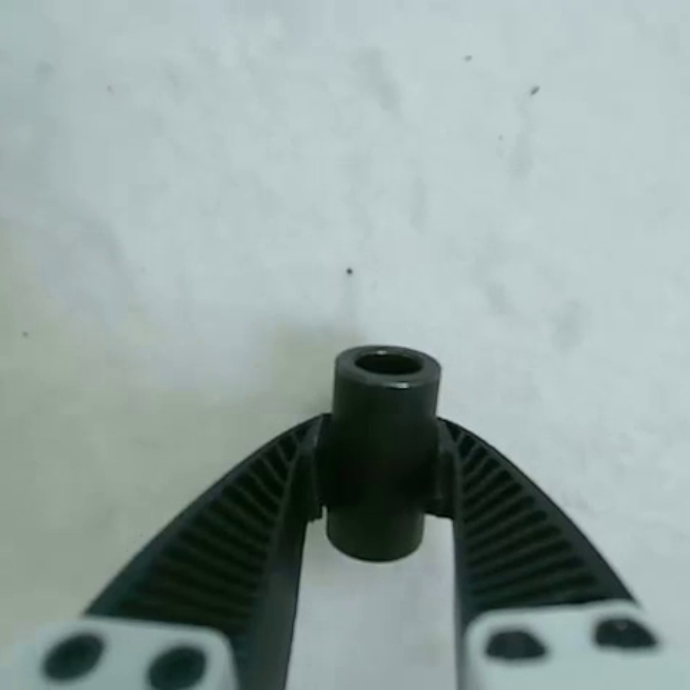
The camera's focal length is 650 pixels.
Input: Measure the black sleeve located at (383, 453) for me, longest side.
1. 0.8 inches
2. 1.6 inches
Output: 2. 1.6 inches
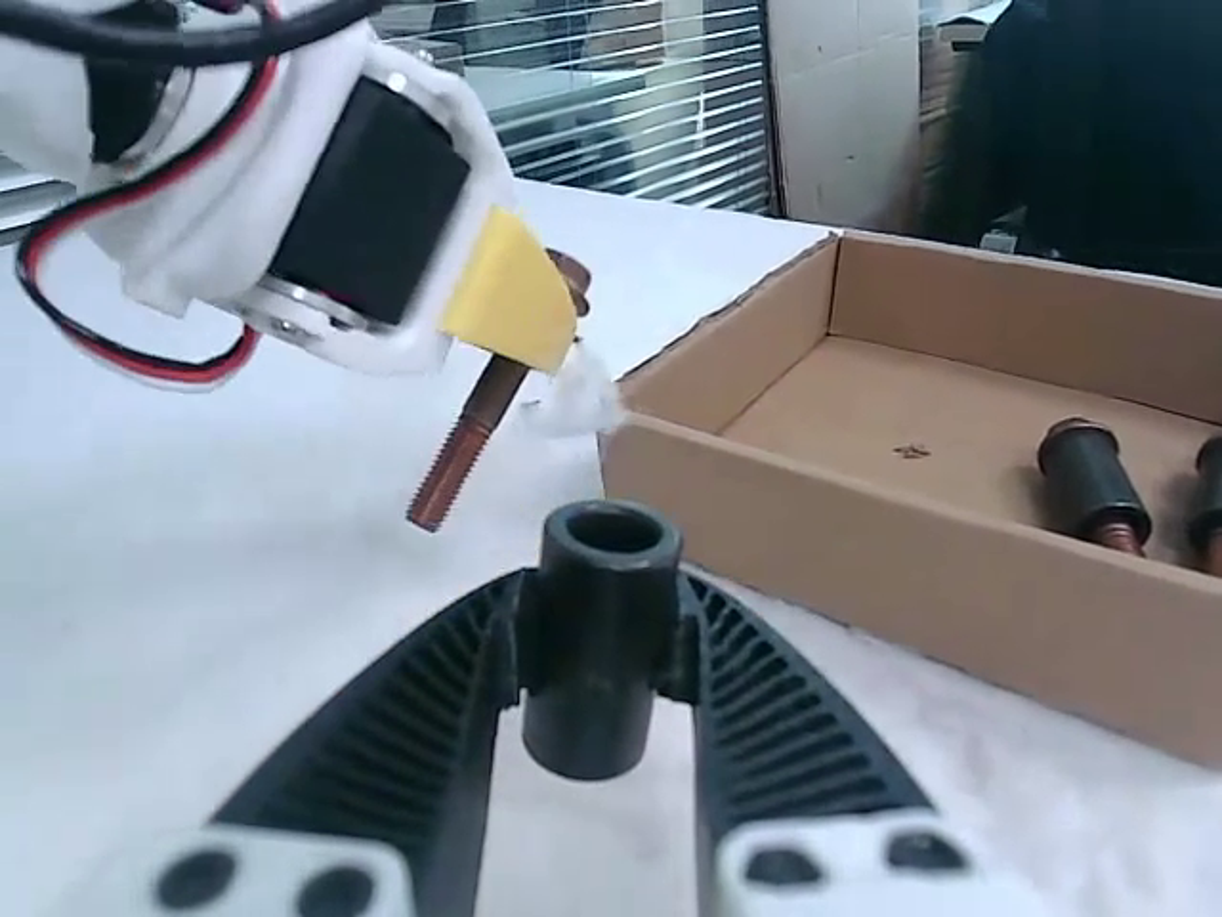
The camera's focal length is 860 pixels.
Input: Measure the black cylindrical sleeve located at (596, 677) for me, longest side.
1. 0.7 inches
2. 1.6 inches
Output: 2. 1.6 inches
